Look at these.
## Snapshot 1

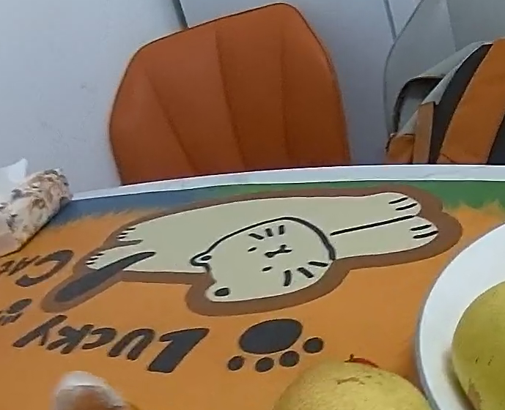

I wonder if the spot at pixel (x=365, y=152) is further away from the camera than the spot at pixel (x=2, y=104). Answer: Yes
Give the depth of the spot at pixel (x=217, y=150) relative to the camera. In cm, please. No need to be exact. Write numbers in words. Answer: One hundred thirteen centimetres
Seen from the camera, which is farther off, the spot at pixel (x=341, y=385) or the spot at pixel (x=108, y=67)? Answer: The spot at pixel (x=108, y=67)
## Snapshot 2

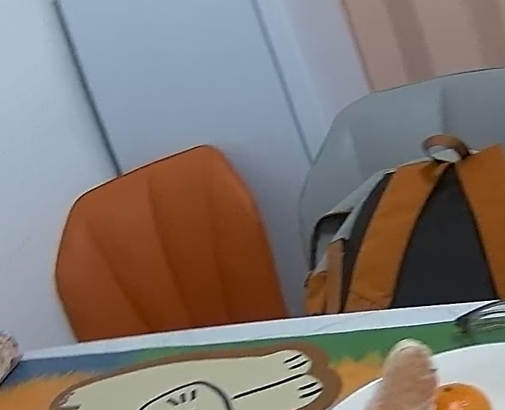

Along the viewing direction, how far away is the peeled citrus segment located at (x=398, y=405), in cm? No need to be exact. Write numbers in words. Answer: Twenty-four centimetres
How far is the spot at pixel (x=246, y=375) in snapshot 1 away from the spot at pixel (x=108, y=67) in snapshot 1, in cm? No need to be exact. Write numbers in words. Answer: Ninety-seven centimetres
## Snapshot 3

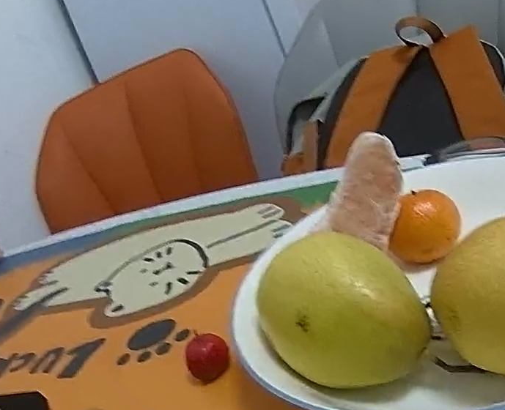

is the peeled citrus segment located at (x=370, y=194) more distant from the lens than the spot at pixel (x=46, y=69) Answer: No
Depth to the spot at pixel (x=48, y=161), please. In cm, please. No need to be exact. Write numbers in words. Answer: One hundred fourteen centimetres
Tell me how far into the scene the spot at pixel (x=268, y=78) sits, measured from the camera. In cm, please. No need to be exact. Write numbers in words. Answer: One hundred thirteen centimetres
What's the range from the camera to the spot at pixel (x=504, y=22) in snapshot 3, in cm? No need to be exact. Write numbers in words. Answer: Sixty-six centimetres
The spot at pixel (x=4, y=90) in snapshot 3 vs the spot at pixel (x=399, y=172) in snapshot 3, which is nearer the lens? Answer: The spot at pixel (x=399, y=172) in snapshot 3
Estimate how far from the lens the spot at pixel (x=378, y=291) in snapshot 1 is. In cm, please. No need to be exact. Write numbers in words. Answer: Thirty-one centimetres
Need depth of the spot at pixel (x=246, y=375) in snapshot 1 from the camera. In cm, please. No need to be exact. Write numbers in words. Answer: Twenty-seven centimetres
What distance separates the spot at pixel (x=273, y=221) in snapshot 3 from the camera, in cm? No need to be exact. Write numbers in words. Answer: Forty-four centimetres
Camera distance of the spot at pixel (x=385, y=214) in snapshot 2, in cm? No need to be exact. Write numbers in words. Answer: Seventy-three centimetres
